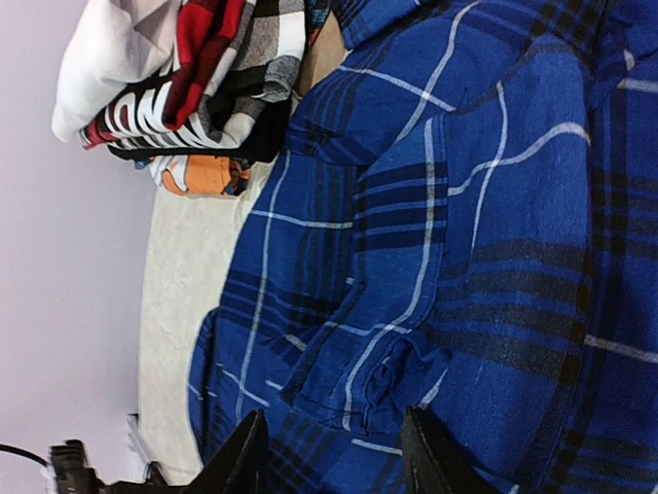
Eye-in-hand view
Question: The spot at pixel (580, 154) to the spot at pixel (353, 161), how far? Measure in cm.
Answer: 12.9

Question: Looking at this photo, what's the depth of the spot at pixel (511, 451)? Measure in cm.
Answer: 7.0

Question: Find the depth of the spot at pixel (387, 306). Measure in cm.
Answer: 15.2

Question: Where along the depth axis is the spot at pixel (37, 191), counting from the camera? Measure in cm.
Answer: 35.8

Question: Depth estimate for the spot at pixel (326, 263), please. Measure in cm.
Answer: 20.4

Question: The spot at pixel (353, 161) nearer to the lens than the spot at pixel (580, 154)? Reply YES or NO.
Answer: NO.

